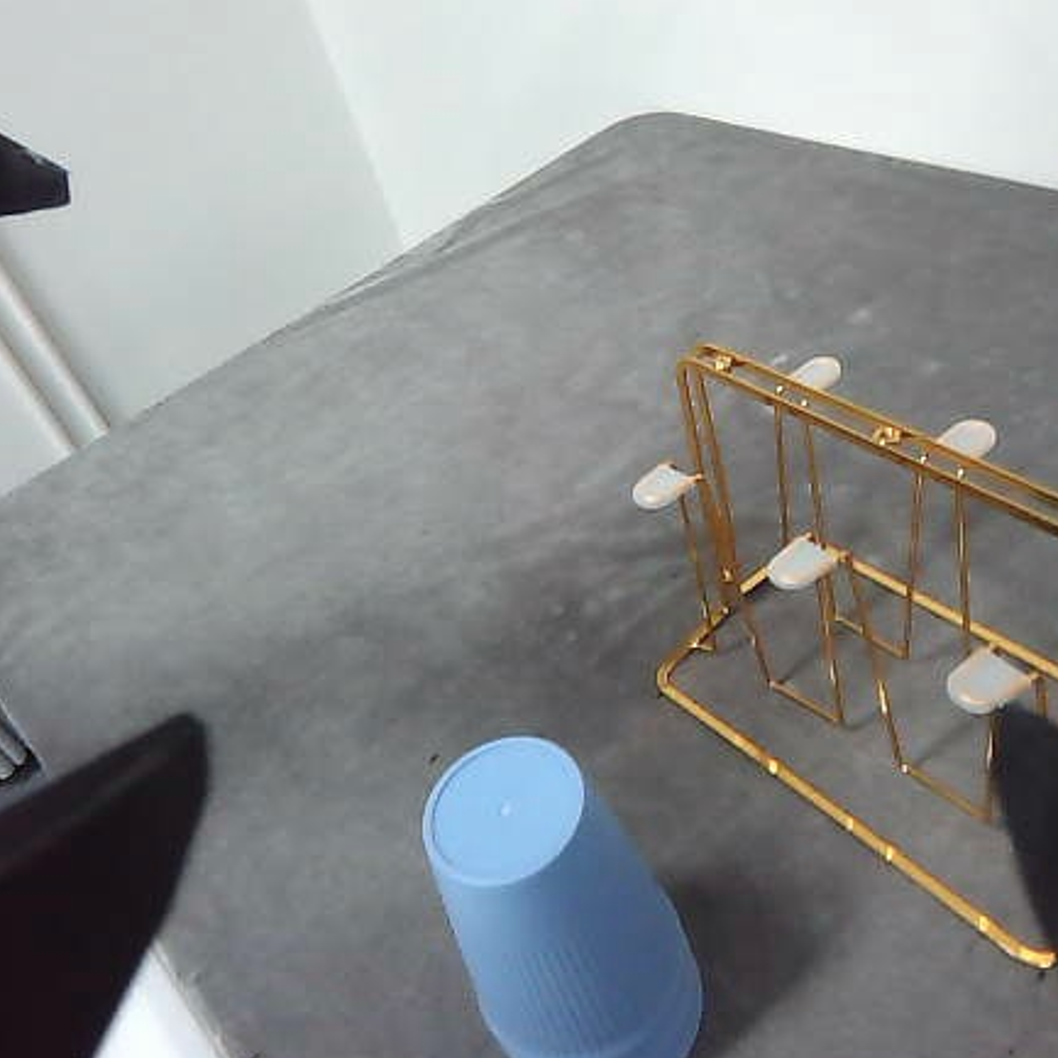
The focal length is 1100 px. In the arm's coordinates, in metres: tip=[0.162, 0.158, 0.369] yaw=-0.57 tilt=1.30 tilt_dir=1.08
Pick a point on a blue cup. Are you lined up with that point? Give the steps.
Blue cup: at (565, 924)
Going straight down, the gripper lands: below the image
Offset right in the image ≈ -0.072 m
Offset up in the image ≈ 0.122 m
Image right, in the arm's axes = (cos(yaw), sin(yaw)) = (cos(-0.57), sin(-0.57)) = (0.842, -0.540)
Image up, in the arm's axes = (-sin(yaw), cos(yaw)) = (0.540, 0.842)
Move = offset right × image right + offset up × image up = -0.072 × (0.842, -0.540) + 0.122 × (0.540, 0.842) = (0.005, 0.142) m
New position = tip + move = (0.162, 0.158) + (0.005, 0.142) = (0.167, 0.300) m
Length of the move = √(0.005² + 0.142²) = 0.142 m
Lined up (within 0.02 m)? 0.142 ≥ 0.02, so no
